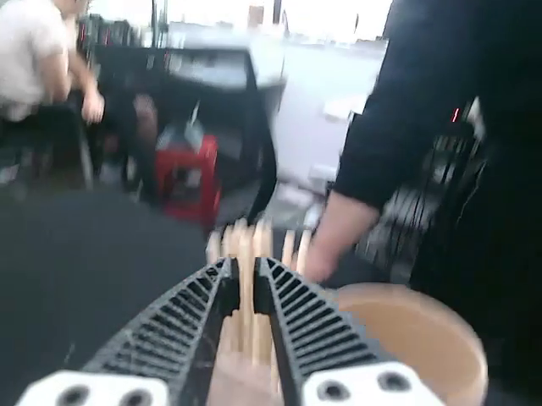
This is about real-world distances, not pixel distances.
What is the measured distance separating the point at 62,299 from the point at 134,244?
11.7cm

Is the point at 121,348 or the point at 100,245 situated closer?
the point at 121,348

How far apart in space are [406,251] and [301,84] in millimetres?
1207

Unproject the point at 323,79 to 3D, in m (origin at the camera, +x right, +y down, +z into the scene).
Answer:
(0.326, -0.666, 2.179)

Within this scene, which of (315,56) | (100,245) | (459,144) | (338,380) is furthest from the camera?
(315,56)

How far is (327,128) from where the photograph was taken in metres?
2.246

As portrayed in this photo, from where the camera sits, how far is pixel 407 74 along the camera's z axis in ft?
1.293

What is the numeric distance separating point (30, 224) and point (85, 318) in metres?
0.210

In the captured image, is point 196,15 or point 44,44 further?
point 196,15

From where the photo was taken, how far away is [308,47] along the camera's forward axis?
2.178 metres

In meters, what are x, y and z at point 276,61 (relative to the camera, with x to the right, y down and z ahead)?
(0.061, -0.818, 2.311)

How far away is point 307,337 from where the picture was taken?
92mm

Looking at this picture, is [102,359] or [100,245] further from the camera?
[100,245]

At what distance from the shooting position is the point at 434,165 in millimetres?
1215

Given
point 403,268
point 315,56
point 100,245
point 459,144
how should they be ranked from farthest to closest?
point 315,56, point 403,268, point 459,144, point 100,245

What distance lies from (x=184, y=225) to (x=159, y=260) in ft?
0.278

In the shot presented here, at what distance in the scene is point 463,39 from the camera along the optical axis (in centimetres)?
37.3

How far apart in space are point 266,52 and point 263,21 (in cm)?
17.1

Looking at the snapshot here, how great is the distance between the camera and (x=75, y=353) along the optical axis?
350mm

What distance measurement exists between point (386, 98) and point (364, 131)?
40 mm

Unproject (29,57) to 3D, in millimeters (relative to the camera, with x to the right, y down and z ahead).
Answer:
(-801, -475, 1300)

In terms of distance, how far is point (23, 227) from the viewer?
51.6 cm

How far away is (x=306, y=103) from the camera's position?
90.04 inches
